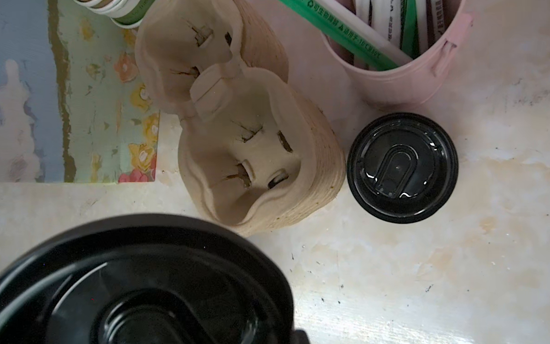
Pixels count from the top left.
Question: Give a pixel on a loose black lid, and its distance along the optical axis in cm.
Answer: (403, 166), 27.6 centimeters

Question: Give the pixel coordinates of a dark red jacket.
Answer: dark red jacket not found

